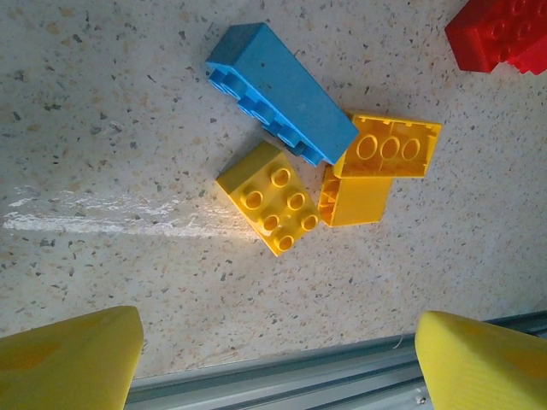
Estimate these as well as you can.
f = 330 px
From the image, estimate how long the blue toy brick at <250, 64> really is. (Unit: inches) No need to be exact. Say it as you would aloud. Three inches.
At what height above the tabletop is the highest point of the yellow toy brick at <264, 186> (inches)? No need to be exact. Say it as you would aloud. One inch.
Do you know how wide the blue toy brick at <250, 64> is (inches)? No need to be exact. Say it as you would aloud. One inch.
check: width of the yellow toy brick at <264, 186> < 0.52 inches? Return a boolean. False
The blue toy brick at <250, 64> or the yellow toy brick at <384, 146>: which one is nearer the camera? The blue toy brick.
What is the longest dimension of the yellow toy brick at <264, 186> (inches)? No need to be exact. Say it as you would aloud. Two inches.
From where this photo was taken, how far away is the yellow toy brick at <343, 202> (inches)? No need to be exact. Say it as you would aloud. Seven inches.
